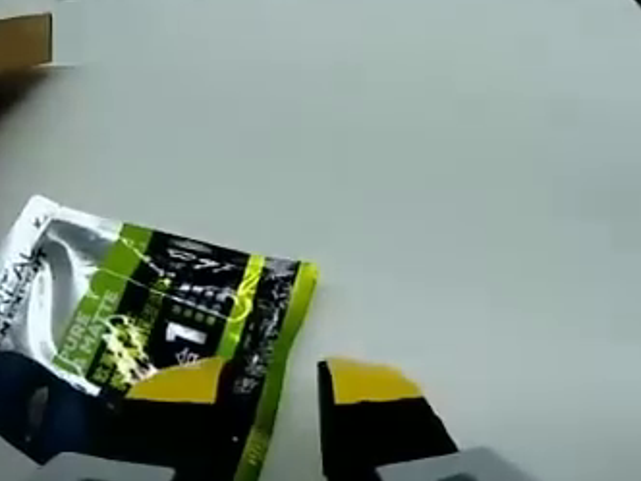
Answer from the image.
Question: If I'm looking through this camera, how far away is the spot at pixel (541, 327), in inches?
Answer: 6.0 inches

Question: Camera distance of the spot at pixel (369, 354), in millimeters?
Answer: 150 millimeters

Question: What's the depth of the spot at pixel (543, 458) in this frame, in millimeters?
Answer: 124 millimeters

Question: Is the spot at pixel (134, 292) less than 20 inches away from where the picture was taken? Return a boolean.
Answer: True

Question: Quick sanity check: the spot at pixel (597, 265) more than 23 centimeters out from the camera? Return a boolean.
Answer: False

